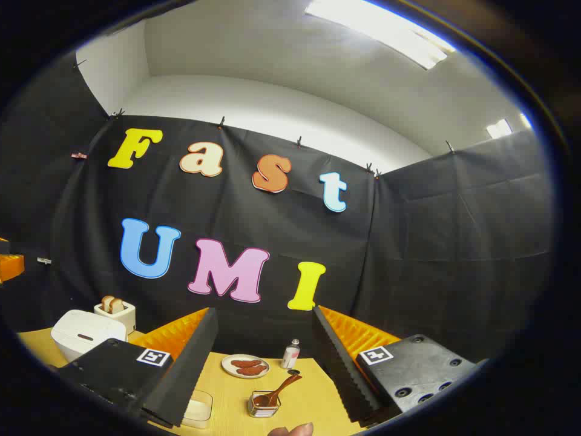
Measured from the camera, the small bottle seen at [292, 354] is 600 millimeters away.
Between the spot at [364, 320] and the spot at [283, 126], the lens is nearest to the spot at [364, 320].
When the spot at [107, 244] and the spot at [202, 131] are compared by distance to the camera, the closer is the spot at [107, 244].
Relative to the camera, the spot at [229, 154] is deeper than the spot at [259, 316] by 146 millimeters.
